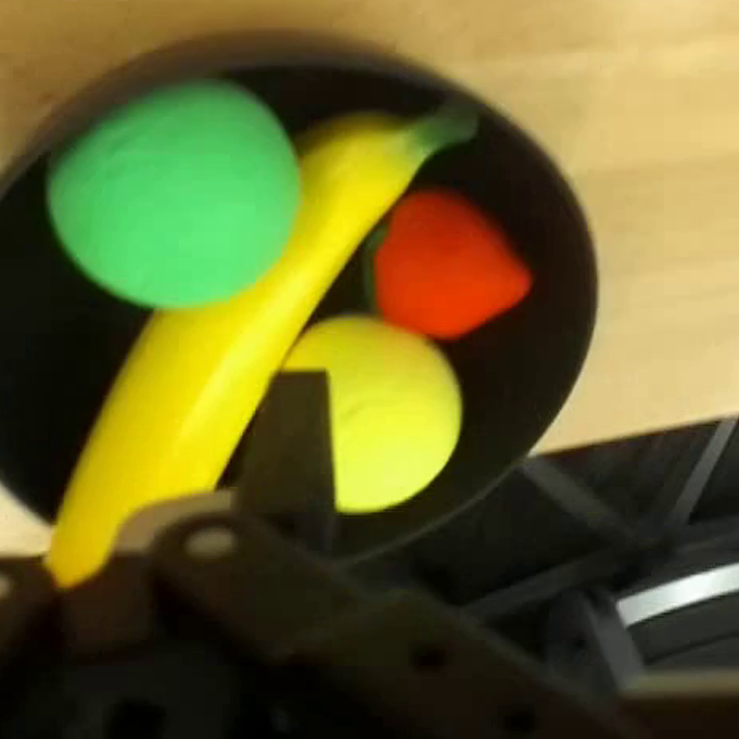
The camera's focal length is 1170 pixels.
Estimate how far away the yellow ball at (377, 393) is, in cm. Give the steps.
True size ≈ 5.7 cm
Edges: (349, 316), (415, 494)
Size in pixels = √((415 - 349)² + (494 - 316)²) = 190 px
Distance = focal length × true size / size in pixels = 1170 × 5.7 / 190 = 35.1 cm
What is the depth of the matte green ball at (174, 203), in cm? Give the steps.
True size ≈ 5.8 cm
Edges: (85, 271), (279, 125)
Size in pixels = √((279 - 85)² + (271 - 125)²) = 243 px
Distance = focal length × true size / size in pixels = 1170 × 5.8 / 243 = 27.9 cm
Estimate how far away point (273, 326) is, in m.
0.322
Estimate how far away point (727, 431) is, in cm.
167.1
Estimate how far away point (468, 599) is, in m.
1.787
